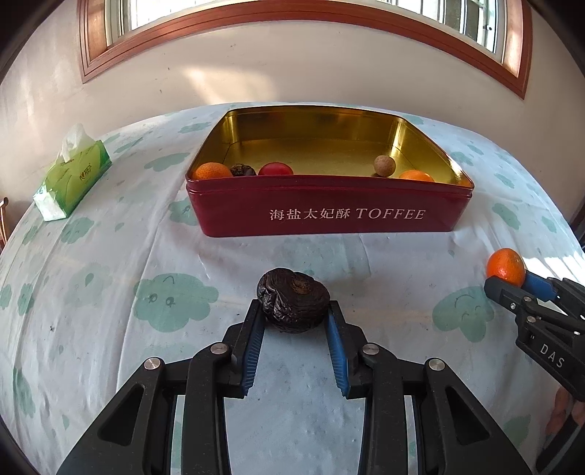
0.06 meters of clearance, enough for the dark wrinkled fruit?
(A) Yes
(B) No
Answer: (A)
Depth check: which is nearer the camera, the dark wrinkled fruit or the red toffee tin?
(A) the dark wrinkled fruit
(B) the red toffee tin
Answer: (A)
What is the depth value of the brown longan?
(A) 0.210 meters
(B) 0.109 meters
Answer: (A)
